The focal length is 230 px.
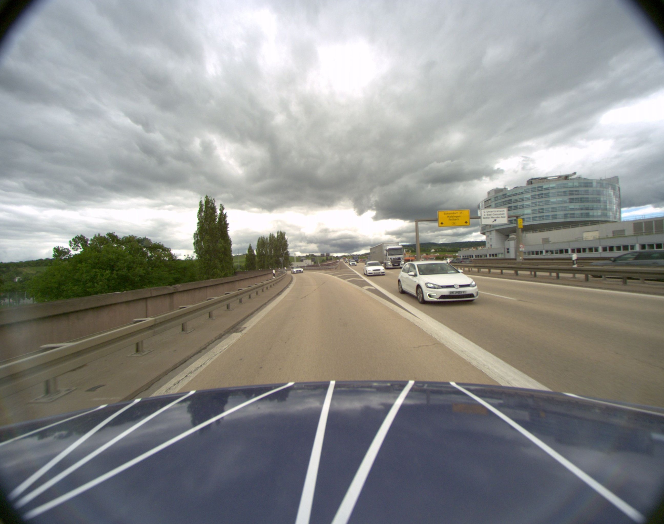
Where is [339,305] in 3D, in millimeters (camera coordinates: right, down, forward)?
(222, 1593, 9084)

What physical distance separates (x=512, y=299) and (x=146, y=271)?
43.7m

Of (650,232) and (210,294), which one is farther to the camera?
(650,232)

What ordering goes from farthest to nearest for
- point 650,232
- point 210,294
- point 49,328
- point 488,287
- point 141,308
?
1. point 650,232
2. point 488,287
3. point 210,294
4. point 141,308
5. point 49,328

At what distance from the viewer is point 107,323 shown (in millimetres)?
4627

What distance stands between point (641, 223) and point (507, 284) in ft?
255

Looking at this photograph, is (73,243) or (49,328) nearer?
(49,328)

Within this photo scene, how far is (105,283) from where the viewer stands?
93.0ft

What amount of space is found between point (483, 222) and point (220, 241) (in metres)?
41.9

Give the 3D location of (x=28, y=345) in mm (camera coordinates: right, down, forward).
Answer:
(-4434, 1176, 3393)

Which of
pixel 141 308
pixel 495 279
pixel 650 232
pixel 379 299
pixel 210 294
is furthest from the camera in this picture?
pixel 650 232

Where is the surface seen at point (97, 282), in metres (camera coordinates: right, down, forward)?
(-31.14, 2.33, 30.76)

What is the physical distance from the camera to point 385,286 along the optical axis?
14.4 metres

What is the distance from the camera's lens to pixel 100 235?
3797cm

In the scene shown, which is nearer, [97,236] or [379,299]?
[379,299]

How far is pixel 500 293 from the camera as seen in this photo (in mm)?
9468

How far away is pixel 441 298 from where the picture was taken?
9.17 meters

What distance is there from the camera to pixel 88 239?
1480 inches

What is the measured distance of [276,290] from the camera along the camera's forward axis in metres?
15.2

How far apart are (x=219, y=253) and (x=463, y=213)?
39.5m

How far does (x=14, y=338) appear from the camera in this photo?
3.24 m

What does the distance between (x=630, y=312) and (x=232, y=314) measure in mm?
11093

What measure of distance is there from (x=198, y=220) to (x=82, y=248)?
683 inches
